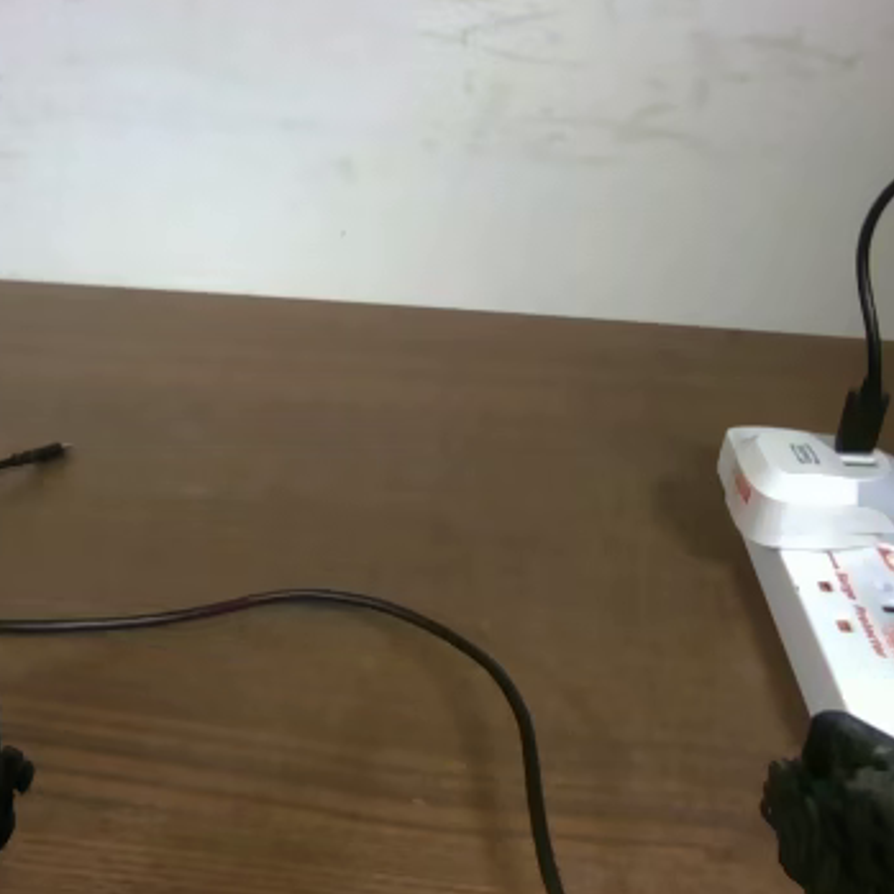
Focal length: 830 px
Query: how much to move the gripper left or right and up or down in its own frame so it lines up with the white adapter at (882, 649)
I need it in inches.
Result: Move 6.8 in right and 4.8 in down.
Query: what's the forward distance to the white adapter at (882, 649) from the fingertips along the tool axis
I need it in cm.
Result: About 17.1 cm.
